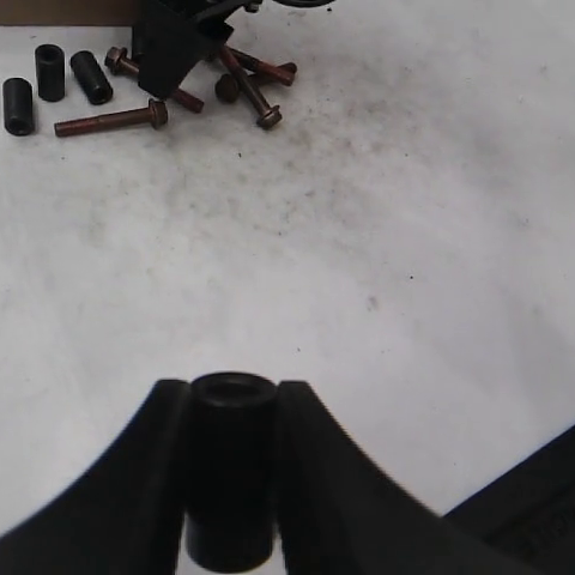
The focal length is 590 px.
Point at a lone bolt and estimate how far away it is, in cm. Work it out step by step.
Position in the image: (110, 119)
Edges: (56, 124), (167, 112)
Size in the image = sqrt((167 - 56)^2 + (124 - 112)^2) = 112 px
Real size ≈ 7.1 cm
Depth = focal length * real size / size in the image = 590 * 7.1 / 112 = 37.4 cm
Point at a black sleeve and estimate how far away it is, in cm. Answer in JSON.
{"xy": [229, 479], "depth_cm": 10.7}
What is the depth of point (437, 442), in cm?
33.8
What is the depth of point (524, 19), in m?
0.562
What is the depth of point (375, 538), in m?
0.066
